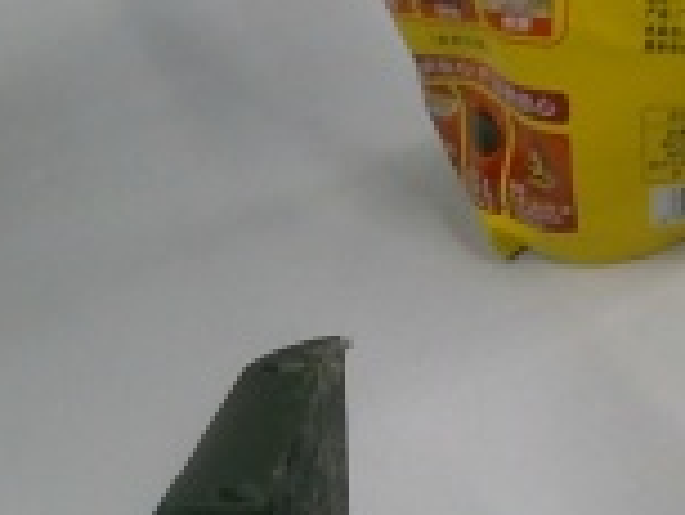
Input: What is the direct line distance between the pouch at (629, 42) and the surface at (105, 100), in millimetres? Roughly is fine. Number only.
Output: 192
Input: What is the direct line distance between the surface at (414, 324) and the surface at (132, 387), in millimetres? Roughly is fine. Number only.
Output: 68
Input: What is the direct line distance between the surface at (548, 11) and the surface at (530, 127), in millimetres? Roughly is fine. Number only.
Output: 25
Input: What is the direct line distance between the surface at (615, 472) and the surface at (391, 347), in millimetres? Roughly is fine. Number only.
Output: 60
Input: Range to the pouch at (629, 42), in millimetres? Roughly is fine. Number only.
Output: 171
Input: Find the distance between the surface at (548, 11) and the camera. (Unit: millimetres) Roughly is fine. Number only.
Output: 175
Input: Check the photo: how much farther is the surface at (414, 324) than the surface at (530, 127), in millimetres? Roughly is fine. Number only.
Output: 31
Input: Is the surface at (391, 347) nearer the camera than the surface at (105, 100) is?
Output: yes
